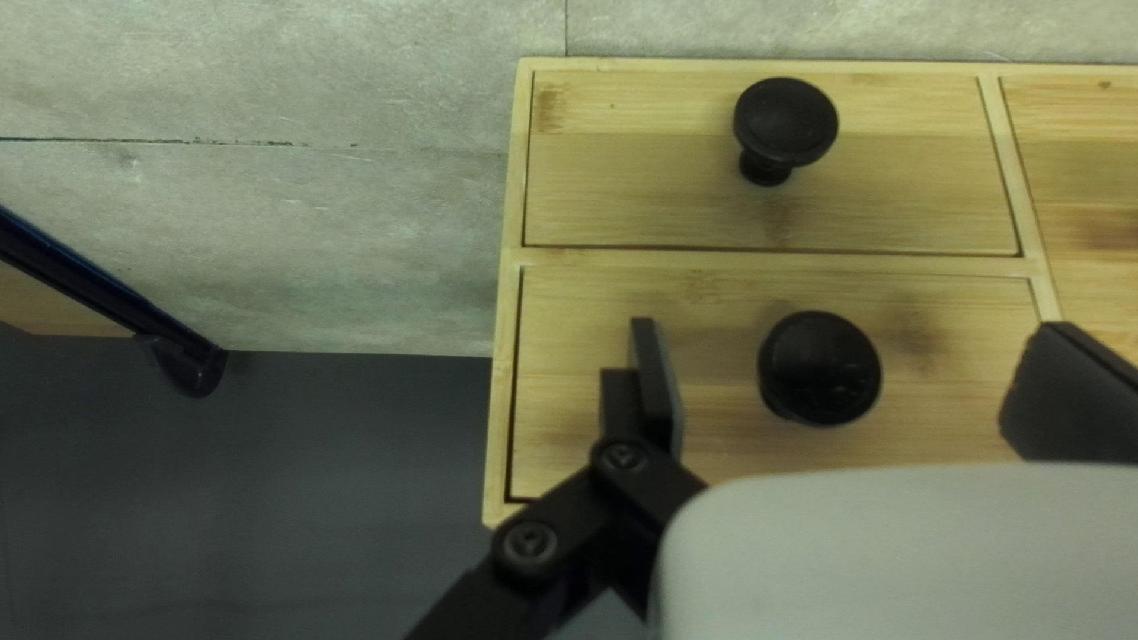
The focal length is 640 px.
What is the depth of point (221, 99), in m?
0.259
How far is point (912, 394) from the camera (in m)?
0.177
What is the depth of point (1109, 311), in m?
0.188
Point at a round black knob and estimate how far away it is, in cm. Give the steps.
Position in the image: (784, 109)
Endpoints: (743, 149), (825, 95)
Size in pixels = √((825 − 743)² + (149 − 95)²) = 98 px
Real size ≈ 2.9 cm
Distance from the camera = focal length × real size / size in pixels = 640 × 2.9 / 98 = 18.9 cm
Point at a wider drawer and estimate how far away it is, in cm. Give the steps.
Position in the image: (638, 185)
Endpoints: (528, 151), (996, 161)
Size in pixels = √((996 − 528)² + (161 − 151)²) = 468 px
Real size ≈ 15.3 cm
Distance from the camera = focal length × real size / size in pixels = 640 × 15.3 / 468 = 20.9 cm
